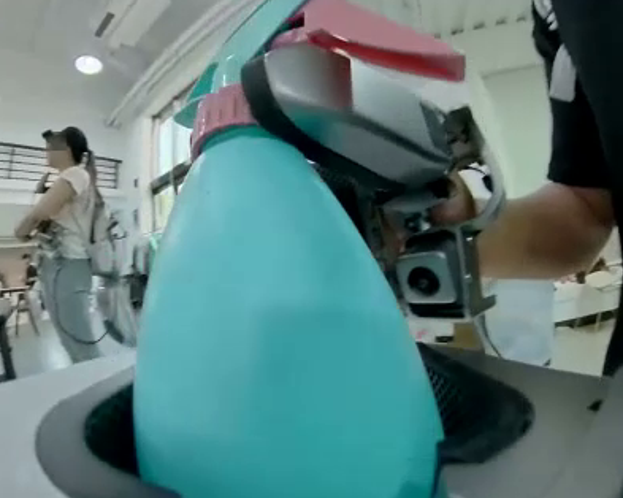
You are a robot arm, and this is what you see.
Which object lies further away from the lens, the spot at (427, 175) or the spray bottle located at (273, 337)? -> The spot at (427, 175).
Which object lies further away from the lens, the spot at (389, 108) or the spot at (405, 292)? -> The spot at (405, 292).
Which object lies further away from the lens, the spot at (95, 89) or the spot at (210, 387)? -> The spot at (95, 89).
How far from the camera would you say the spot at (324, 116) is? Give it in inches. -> 2.3 inches.
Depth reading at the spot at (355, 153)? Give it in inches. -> 2.9 inches.
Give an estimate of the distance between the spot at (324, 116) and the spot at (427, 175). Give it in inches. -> 2.2 inches.
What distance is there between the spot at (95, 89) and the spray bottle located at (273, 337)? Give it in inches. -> 274.7 inches.
